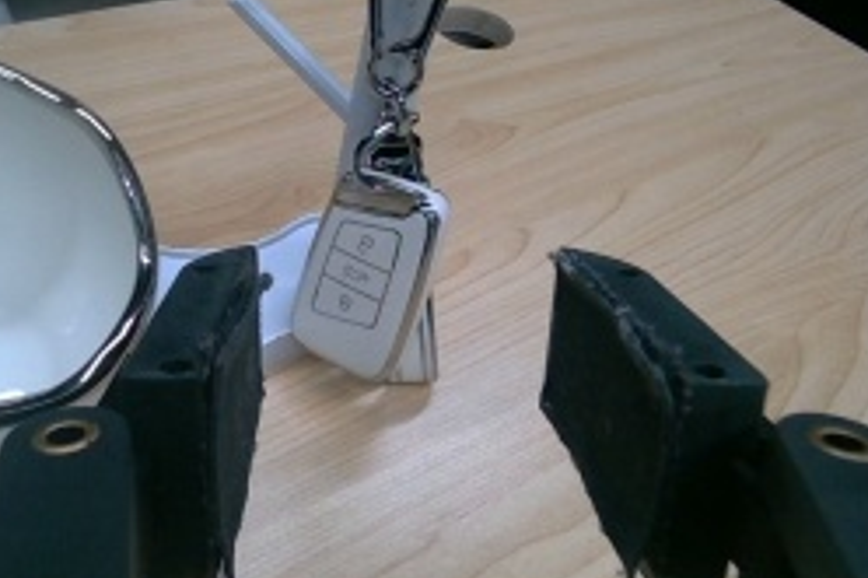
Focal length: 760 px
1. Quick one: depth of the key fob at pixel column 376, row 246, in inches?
9 in
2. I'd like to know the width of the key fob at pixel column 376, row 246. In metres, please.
0.04 m
